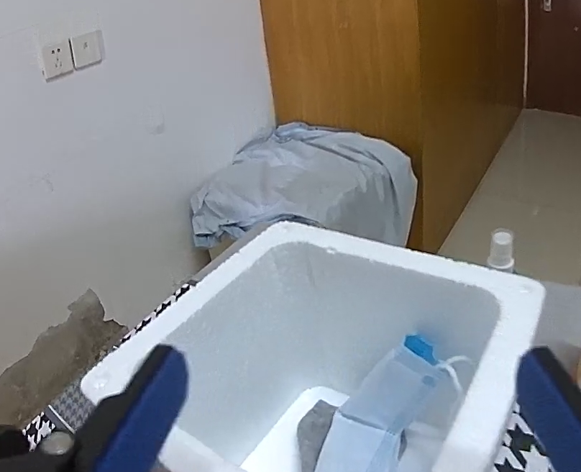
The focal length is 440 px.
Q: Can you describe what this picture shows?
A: An open white foam box with a blue face mask and a grey item inside sits in a room with a white wall, a wooden cabinet and a cloth-covered object behind it, while dark gripper parts show at the bottom edges.
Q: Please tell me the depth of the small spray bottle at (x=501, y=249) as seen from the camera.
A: About 0.30 metres
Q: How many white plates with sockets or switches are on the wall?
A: There are two white plates on the wall.
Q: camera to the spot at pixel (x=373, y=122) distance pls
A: About 1.42 metres
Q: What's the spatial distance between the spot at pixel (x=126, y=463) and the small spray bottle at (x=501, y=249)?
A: About 0.30 metres
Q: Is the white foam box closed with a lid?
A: No, the white foam box is open at the top.
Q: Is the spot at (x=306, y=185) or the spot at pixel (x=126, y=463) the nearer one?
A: The spot at pixel (x=126, y=463)
